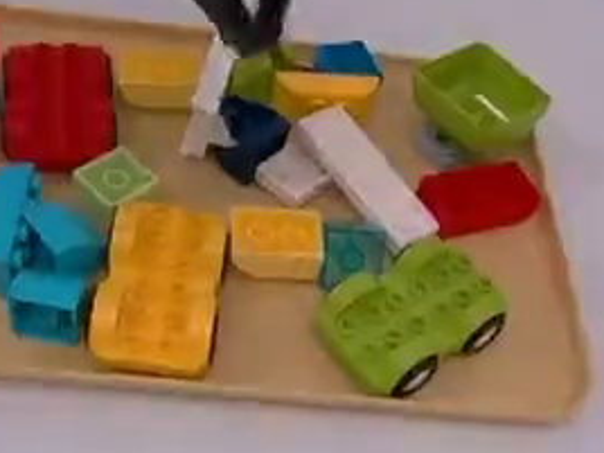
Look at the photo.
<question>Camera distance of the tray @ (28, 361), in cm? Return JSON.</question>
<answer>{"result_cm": 41.3}</answer>
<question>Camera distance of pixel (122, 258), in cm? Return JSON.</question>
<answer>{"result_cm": 43.3}</answer>
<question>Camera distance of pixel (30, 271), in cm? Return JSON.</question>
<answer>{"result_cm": 42.3}</answer>
